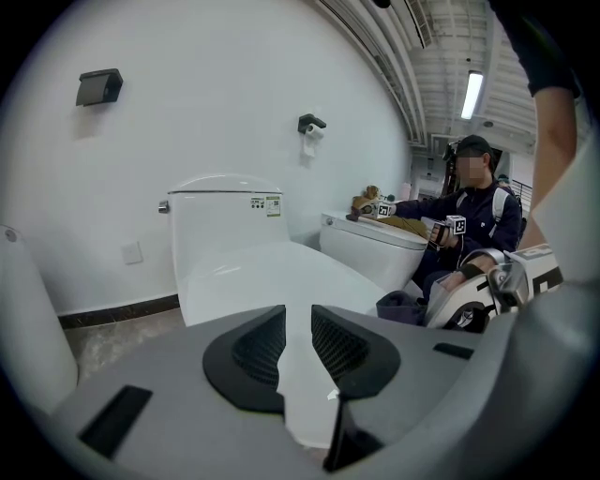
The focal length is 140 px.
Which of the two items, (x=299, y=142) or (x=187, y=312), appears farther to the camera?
(x=299, y=142)

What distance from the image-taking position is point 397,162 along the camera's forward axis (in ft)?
7.031

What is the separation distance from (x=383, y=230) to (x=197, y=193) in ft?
2.871

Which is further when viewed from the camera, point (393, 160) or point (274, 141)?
point (393, 160)

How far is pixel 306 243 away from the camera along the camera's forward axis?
105.7 cm

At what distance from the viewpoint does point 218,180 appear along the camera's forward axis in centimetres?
34.8

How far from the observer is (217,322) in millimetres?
73

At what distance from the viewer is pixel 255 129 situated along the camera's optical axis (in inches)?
23.72

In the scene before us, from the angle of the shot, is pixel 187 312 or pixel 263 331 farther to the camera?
pixel 187 312

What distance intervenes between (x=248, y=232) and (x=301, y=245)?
0.553 ft

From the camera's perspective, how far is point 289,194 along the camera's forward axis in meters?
0.851

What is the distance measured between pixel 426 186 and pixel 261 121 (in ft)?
16.174

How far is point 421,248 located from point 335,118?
3.679 ft

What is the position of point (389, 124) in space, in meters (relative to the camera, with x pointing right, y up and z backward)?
(1.389, 1.788, -1.646)

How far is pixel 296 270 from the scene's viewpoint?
315mm

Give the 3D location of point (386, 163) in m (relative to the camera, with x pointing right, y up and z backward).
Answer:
(1.292, 1.123, -1.800)

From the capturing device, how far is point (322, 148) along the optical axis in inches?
36.36
